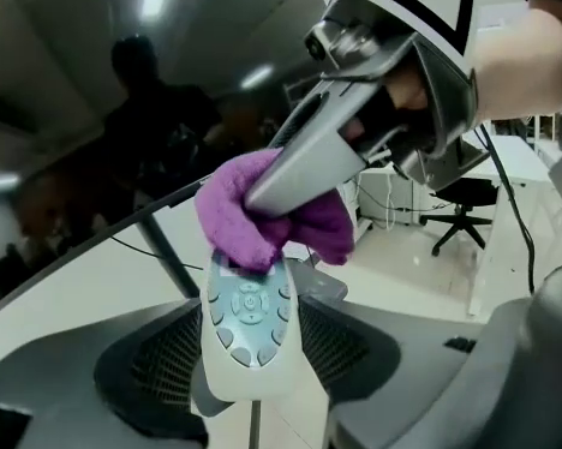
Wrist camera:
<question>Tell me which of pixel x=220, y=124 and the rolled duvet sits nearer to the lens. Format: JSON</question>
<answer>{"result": null}</answer>
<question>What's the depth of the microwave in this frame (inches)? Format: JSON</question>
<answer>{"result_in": null}</answer>
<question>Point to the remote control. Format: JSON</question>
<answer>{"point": [249, 323]}</answer>
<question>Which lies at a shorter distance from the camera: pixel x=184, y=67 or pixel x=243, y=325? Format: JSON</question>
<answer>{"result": "pixel x=243, y=325"}</answer>
